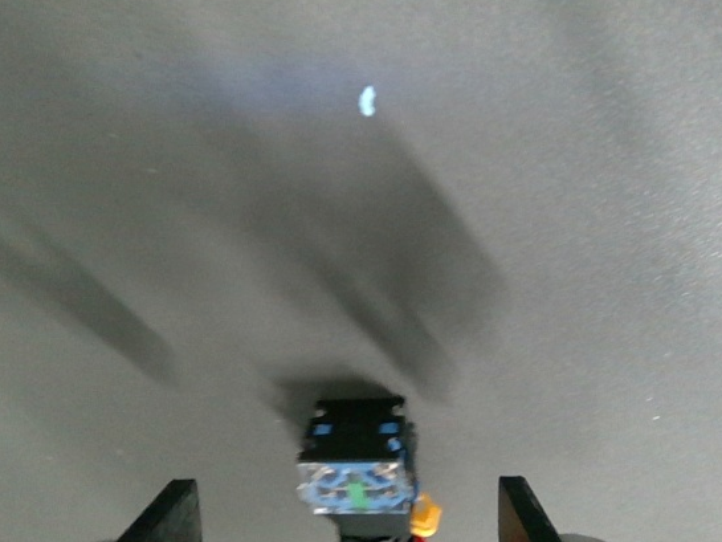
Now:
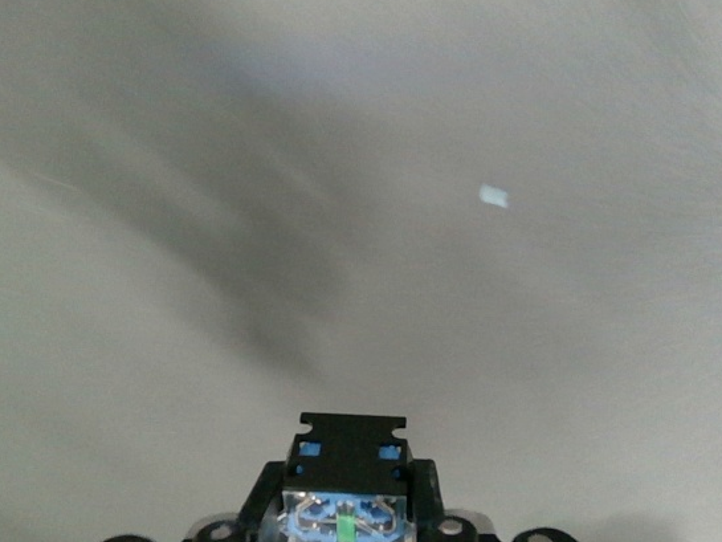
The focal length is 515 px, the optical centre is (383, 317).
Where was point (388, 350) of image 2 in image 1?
[201, 321]
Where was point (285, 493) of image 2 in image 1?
on the gripper
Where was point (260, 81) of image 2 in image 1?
out of view
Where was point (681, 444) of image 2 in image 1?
[570, 487]
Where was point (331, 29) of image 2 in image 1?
out of view
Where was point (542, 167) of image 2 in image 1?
[427, 53]
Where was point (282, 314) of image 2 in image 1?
[46, 247]
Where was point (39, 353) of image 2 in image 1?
out of view
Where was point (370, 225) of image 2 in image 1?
[174, 115]
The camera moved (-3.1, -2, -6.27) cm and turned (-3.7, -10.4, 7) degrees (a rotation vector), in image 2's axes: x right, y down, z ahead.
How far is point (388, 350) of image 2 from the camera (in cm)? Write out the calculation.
In image 1: (201, 321)
Lens distortion: small
With the camera's turn undone = (201, 321) rotated by (3.7, 10.4, -7) degrees = (300, 304)
Parallax in x = 300 − 388 = -88 px
Pixels from centre = 300 − 383 = -83 px
Depth = (focal length × move right − pixels from centre × move ahead) / parallax = (515 × (-3.1) − (-83) × (-6.27)) / (-88) = (-1596.5 − 520.41) / (-88) = -2116.91 / (-88) = 24.1 cm
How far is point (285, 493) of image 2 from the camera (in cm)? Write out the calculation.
In image 1: it moves with the camera, so can't triangulate
Depth ≈ 13.9 cm
